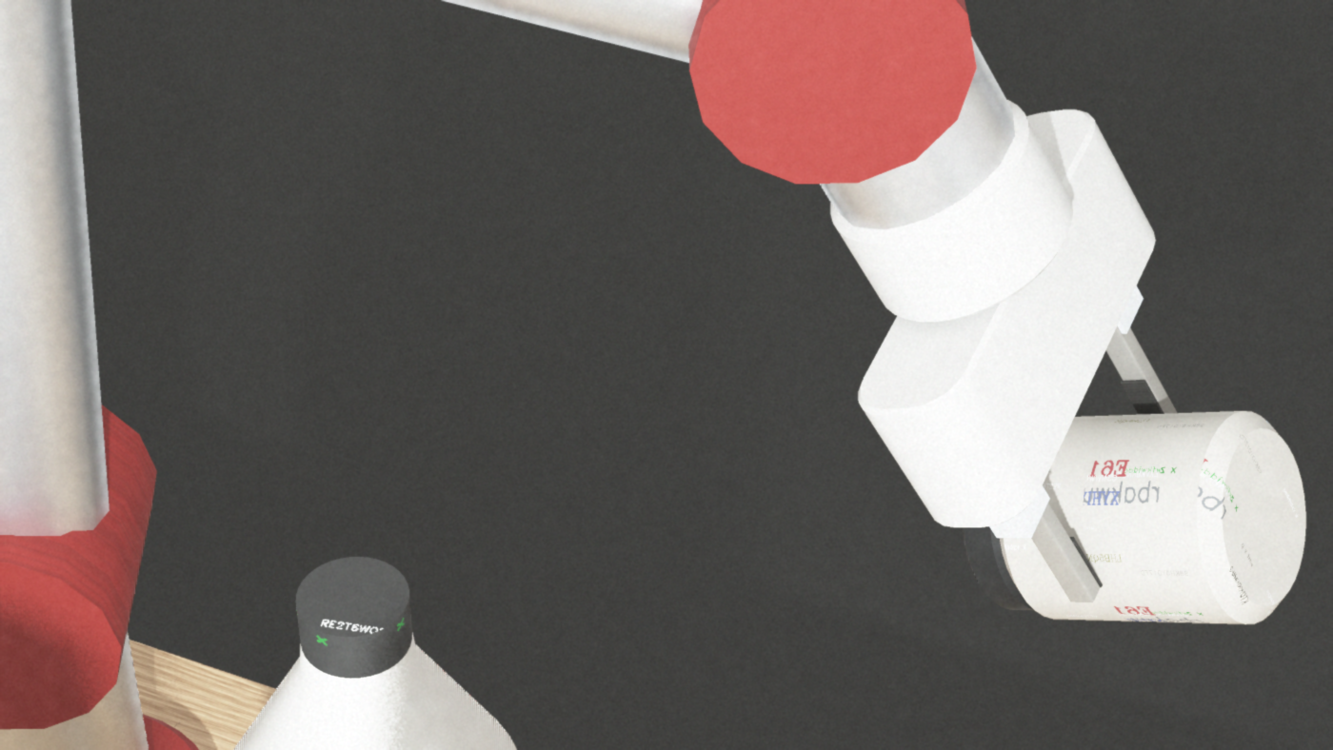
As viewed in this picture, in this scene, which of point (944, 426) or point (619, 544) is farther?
point (619, 544)

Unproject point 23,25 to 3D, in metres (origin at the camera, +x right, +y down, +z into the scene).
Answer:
(-0.183, -0.100, 0.709)

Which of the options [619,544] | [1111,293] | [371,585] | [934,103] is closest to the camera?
[371,585]

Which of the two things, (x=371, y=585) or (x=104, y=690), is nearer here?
(x=371, y=585)

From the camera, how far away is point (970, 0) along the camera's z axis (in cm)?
264.3

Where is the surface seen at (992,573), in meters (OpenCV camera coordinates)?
(0.115, 0.070, 0.878)

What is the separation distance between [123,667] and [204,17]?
5.854ft

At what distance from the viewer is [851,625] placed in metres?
1.93

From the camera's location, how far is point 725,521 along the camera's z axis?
202.2 centimetres

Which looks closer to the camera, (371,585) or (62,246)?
(371,585)

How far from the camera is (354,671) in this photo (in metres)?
0.66

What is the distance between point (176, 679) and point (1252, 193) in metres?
1.56

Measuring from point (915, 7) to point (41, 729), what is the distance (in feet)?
1.36

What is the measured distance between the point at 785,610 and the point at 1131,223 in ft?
3.71

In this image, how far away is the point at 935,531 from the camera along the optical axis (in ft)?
6.61

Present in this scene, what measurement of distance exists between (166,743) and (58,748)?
0.307ft

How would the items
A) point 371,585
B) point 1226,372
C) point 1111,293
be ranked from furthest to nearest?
point 1226,372 > point 1111,293 > point 371,585

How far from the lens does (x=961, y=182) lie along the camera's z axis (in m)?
0.75

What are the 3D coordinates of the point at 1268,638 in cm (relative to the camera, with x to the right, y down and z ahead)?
(46.6, 20.4, 192.9)

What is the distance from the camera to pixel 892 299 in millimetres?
789

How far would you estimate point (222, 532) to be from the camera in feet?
6.57

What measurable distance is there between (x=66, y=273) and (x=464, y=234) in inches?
60.73

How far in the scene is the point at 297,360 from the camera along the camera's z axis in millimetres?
2171
